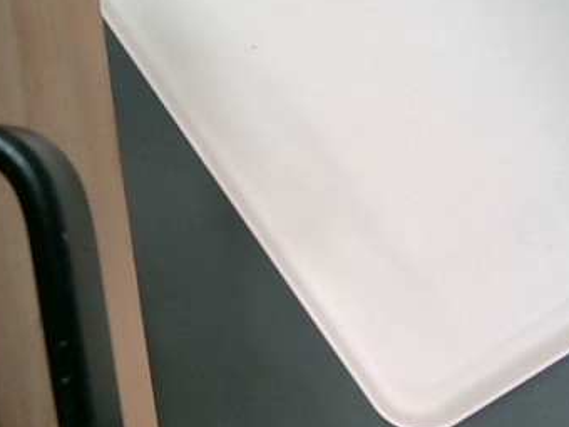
Comparing the spot at pixel (104, 123) with the spot at pixel (345, 104), the nearer to the camera is the spot at pixel (104, 123).
Relative to the camera, the spot at pixel (534, 17) sits at a depth of 13.7 inches.
Looking through the camera, the spot at pixel (369, 320) is about 14.7 inches away.
The depth of the spot at pixel (338, 374) is 15.0 inches.
In camera coordinates, the spot at pixel (293, 255) has a depth of 14.9 inches.
